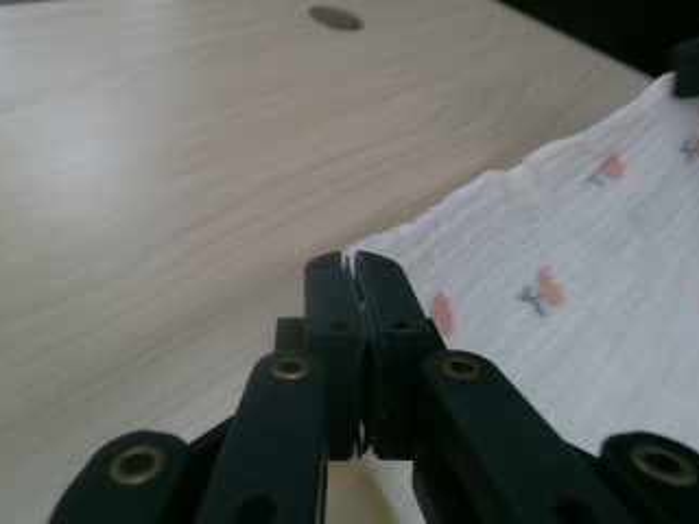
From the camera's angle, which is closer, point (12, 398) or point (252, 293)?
point (12, 398)

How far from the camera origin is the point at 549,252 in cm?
23.9

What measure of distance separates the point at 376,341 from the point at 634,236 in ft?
0.750

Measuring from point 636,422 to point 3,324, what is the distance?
243 mm

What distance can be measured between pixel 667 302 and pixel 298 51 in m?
0.281

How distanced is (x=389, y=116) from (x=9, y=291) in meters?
0.242

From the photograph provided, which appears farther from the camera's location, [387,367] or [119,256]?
[119,256]

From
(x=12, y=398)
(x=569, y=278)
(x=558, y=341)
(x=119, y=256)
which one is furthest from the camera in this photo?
(x=569, y=278)

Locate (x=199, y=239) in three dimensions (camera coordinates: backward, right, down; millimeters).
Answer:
(-204, -66, -10)

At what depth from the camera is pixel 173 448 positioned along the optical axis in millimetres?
58

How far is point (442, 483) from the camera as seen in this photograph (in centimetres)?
7.0

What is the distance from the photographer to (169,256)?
0.632 feet

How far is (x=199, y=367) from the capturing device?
6.46 inches

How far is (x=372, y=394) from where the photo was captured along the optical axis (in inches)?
3.23

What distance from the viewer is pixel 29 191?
19.5 cm

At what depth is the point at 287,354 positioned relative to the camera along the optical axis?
0.245 ft

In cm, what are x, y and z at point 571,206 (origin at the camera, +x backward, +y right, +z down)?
(-25.7, 11.4, -2.9)

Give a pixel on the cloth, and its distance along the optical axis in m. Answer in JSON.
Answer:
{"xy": [608, 287], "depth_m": 0.239}
